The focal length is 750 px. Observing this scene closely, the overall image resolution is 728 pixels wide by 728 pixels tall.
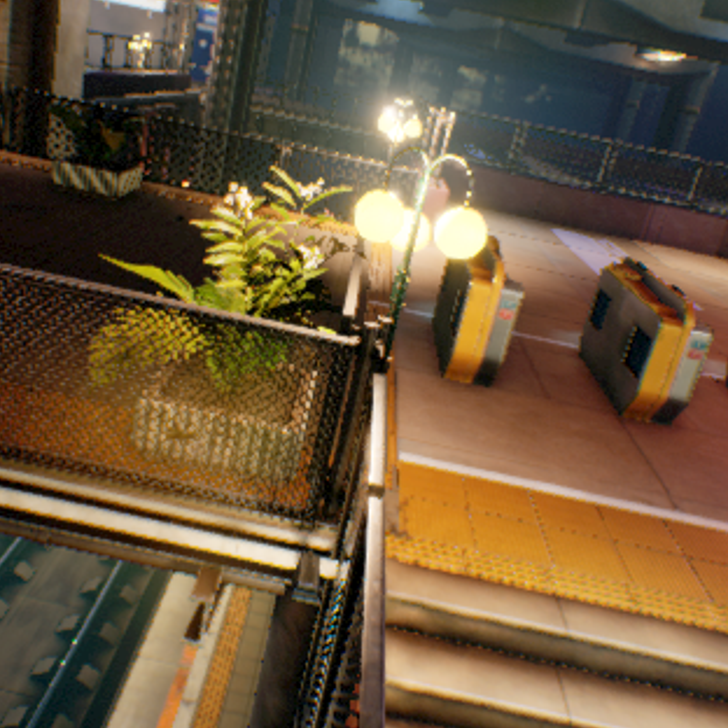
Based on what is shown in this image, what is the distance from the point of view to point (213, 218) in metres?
11.5

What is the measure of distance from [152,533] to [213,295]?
162 cm

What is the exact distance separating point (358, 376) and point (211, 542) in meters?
1.38

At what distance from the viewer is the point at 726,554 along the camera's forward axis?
5412mm

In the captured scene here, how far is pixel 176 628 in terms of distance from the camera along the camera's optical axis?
12.1 metres

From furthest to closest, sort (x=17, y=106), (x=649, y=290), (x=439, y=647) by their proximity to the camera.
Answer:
(x=17, y=106), (x=649, y=290), (x=439, y=647)

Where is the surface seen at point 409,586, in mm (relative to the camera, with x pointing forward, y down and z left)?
(4296, 1216, -238)

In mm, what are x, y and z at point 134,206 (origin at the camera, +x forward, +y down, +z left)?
(11149, -2463, 3560)

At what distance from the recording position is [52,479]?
4.57 m

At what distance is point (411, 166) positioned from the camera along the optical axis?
56.4 feet

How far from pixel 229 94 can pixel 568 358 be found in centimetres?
2949

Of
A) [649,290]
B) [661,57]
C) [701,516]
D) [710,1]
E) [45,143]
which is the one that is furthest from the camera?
[661,57]

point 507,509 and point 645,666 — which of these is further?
point 507,509

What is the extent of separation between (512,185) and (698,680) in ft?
50.4

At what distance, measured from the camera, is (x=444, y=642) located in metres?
4.31

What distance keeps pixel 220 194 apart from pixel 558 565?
33.6 feet

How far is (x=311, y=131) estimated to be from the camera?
126 feet

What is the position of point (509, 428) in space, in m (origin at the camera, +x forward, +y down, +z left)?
(6.58, 0.52, -1.24)

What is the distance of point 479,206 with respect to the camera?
18567 millimetres

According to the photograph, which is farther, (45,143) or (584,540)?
(45,143)

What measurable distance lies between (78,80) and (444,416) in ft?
41.4

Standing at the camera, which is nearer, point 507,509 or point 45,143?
point 507,509

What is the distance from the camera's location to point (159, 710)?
1072 cm
